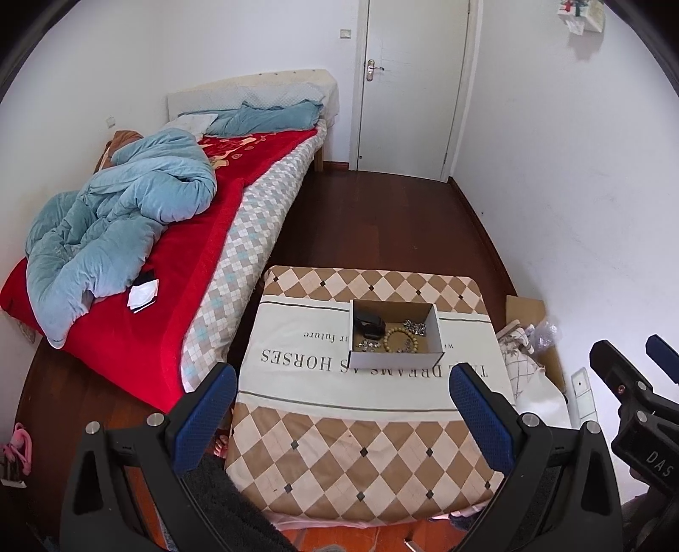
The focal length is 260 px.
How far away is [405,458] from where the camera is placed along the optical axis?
0.379m

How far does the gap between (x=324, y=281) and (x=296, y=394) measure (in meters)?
0.297

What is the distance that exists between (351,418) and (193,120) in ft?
7.903

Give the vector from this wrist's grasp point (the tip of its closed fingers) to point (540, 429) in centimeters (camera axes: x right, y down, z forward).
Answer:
(6.5, 1.1, -7.4)

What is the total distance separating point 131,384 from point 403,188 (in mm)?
2204

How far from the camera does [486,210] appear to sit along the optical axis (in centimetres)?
154.6

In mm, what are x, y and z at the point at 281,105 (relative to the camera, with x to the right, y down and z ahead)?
(-485, -1471, 1692)

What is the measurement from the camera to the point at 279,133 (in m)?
1.488

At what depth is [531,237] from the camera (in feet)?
3.446

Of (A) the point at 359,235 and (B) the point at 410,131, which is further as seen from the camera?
(B) the point at 410,131

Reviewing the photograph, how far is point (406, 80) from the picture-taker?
5.118ft

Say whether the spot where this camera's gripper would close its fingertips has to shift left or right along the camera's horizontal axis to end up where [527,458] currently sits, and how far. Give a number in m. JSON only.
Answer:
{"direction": "right", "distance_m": 0.053}

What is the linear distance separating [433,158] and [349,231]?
1257 mm

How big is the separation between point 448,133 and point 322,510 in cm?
251.2

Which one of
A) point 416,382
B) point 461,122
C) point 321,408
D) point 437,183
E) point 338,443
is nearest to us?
point 338,443

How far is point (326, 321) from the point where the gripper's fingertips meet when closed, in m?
0.449

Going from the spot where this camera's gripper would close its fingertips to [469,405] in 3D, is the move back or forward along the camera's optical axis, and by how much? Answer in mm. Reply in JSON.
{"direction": "back", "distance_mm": 42}

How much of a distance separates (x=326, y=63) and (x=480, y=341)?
2184 millimetres

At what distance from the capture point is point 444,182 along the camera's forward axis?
7.345 feet

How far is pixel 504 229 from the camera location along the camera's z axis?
132.1 cm

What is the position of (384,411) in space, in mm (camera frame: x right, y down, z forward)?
(80, 229, 443)

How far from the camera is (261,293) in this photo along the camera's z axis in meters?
0.781

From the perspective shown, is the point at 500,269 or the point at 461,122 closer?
the point at 500,269

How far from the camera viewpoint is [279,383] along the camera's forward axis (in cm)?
47.0

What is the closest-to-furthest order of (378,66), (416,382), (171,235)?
(416,382) < (171,235) < (378,66)

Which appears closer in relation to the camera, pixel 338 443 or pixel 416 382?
pixel 338 443

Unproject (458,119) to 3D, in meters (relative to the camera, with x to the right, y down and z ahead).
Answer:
(1.014, -1.456, 1.748)
